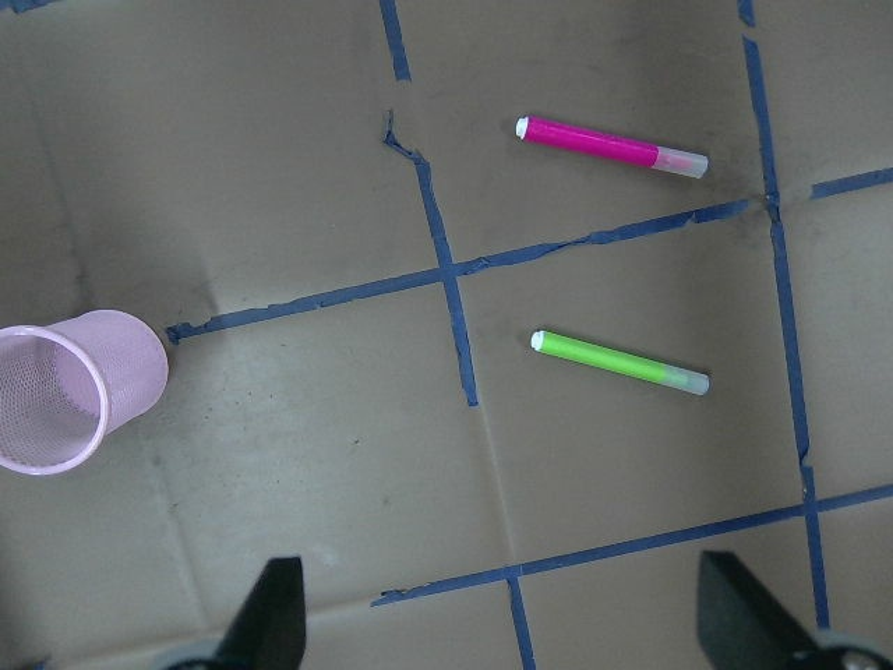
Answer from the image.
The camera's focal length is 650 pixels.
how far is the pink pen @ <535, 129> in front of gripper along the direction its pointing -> Roughly 29.5 centimeters.
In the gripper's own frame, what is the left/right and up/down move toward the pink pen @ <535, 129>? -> To line the gripper up with the pink pen @ <535, 129> in its own frame, it should move 4.5 centimeters right and 17.2 centimeters up.
